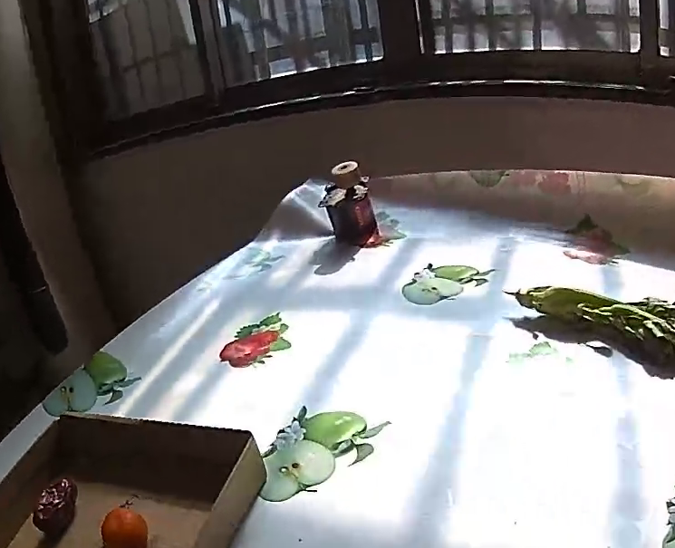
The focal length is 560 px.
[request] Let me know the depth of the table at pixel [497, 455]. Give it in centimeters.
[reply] It's about 30.9 centimetres away.
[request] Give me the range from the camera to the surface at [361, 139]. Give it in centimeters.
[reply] Maybe 136.2 centimetres.
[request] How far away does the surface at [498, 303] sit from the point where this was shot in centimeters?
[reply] The camera is 47.8 centimetres from the surface at [498, 303].
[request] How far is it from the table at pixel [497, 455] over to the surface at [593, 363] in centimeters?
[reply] Around 12.0 centimetres.
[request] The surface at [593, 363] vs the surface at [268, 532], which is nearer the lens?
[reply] The surface at [268, 532] is nearer the lens.
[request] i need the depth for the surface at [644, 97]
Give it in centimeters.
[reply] The surface at [644, 97] sits about 100.9 centimetres away.
